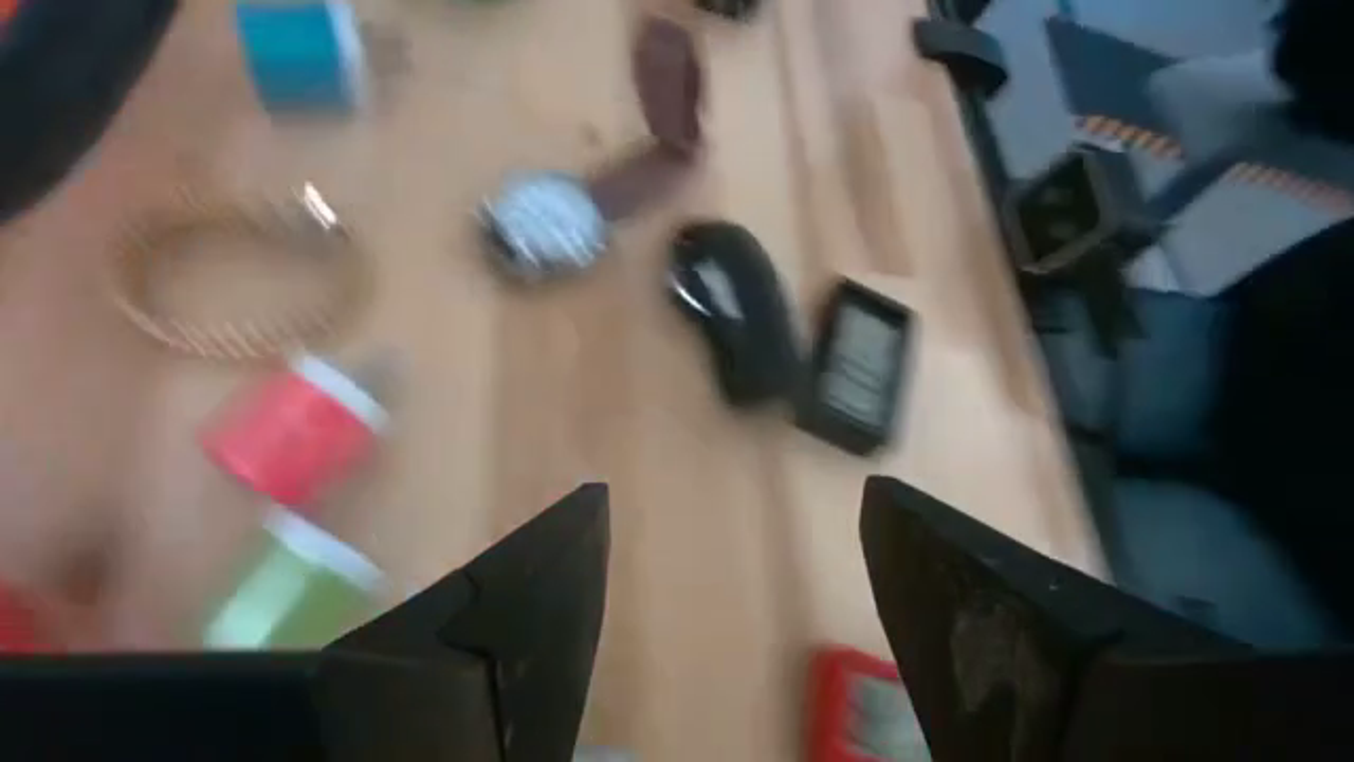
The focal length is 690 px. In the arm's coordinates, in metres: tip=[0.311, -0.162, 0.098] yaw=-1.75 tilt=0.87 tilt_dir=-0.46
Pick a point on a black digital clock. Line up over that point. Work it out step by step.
Black digital clock: pixel (857, 371)
Where the gripper would land: (603, 613)
Error right in the image ≈ 0.087 m
Error up in the image ≈ 0.088 m
Image right, in the arm's axes = (cos(yaw), sin(yaw)) = (cos(-1.75), sin(-1.75)) = (-0.178, -0.984)
Image up, in the arm's axes = (-sin(yaw), cos(yaw)) = (0.984, -0.178)
Move = error right × image right + error up × image up = 0.087 × (-0.178, -0.984) + 0.088 × (0.984, -0.178) = (0.071, -0.101) m
Goal = tip + move = (0.311, -0.162) + (0.071, -0.101) = (0.382, -0.263) m
Distance to move = √(0.071² + (-0.101)²) = 0.123 m
Lined up before the move (within 0.02 m)? 0.123 ≥ 0.02, so no
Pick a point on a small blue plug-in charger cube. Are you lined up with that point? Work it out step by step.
Small blue plug-in charger cube: pixel (299, 34)
Where the gripper would land: (603, 613)
Error right in the image ≈ -0.117 m
Error up in the image ≈ 0.167 m
Image right, in the arm's axes = (cos(yaw), sin(yaw)) = (cos(-1.75), sin(-1.75)) = (-0.178, -0.984)
Image up, in the arm's axes = (-sin(yaw), cos(yaw)) = (0.984, -0.178)
Move = error right × image right + error up × image up = -0.117 × (-0.178, -0.984) + 0.167 × (0.984, -0.178) = (0.185, 0.085) m
Goal = tip + move = (0.311, -0.162) + (0.185, 0.085) = (0.496, -0.077) m
Distance to move = √(0.185² + 0.085²) = 0.204 m
Lined up (within 0.02 m)? 0.204 ≥ 0.02, so no
